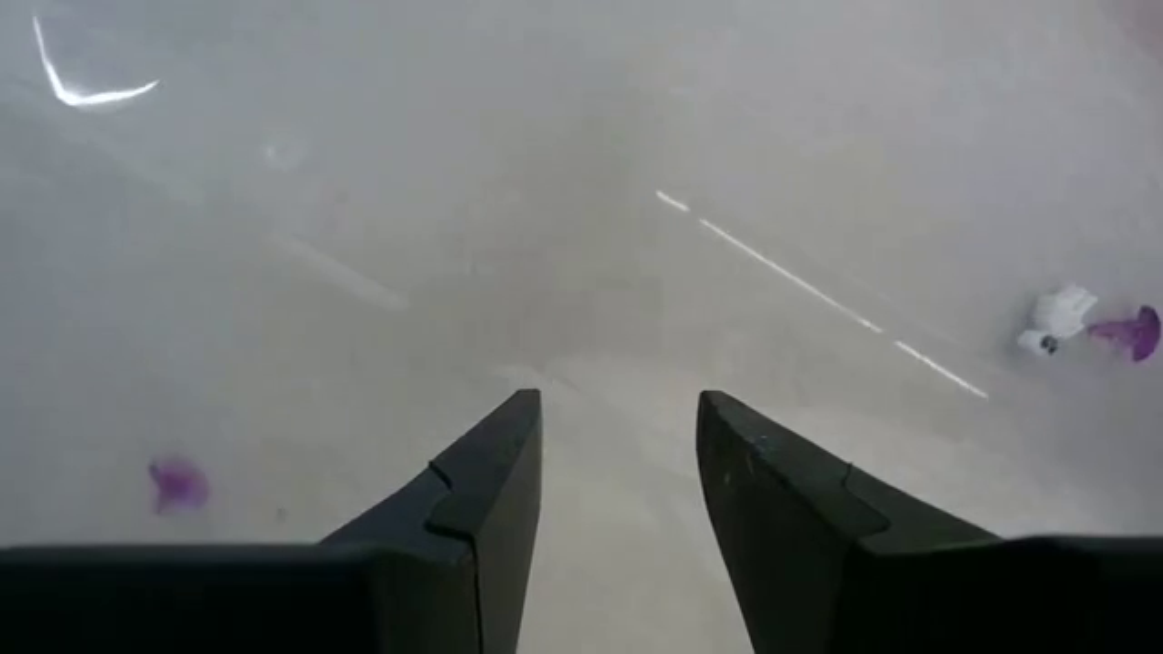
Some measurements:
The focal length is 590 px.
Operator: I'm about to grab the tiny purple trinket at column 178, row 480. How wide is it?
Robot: 2.0 centimeters
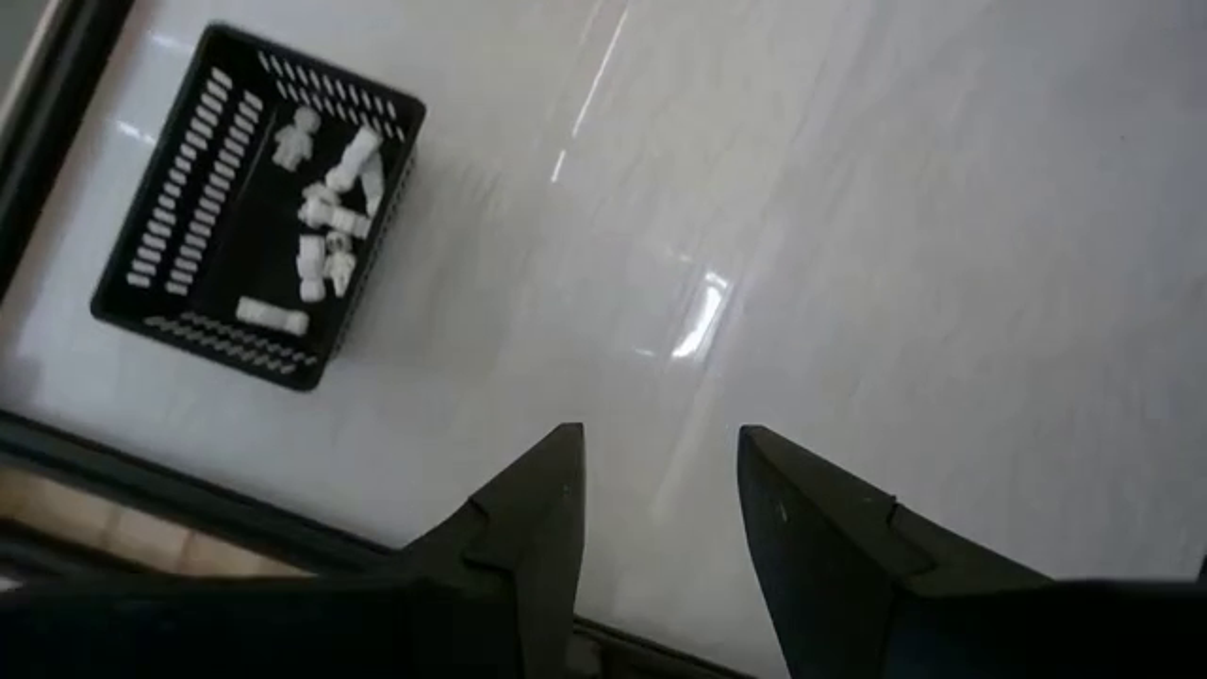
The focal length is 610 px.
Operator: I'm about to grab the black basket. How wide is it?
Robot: 11.4 centimeters
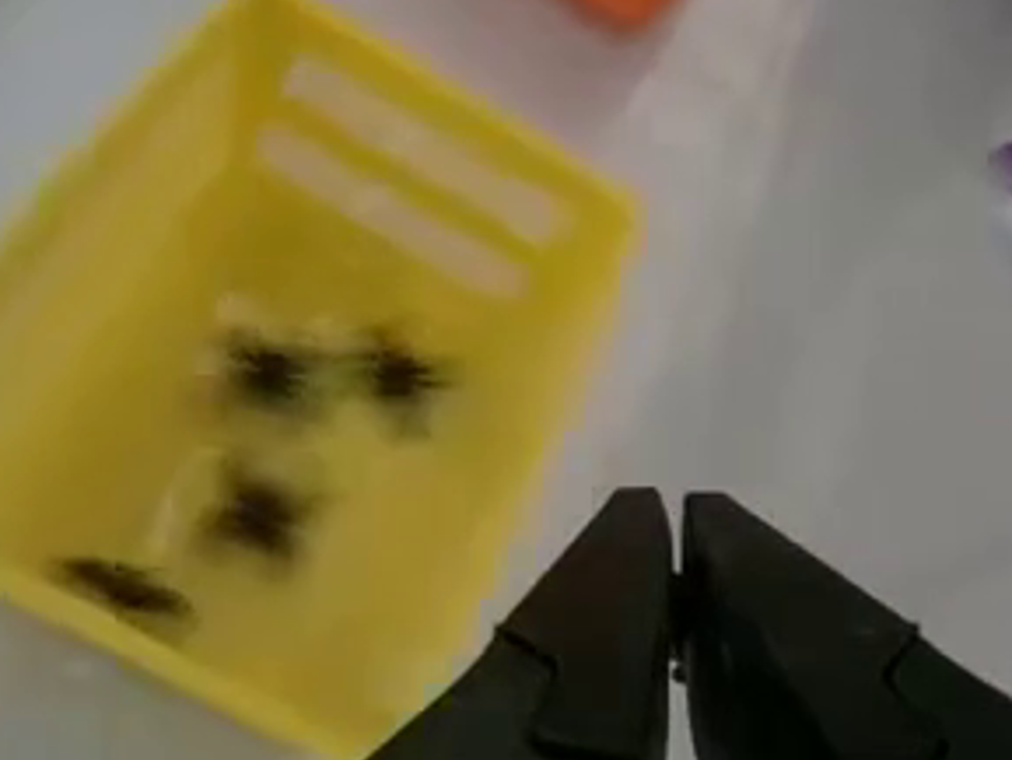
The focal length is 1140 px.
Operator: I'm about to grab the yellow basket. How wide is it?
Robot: 11.3 centimeters
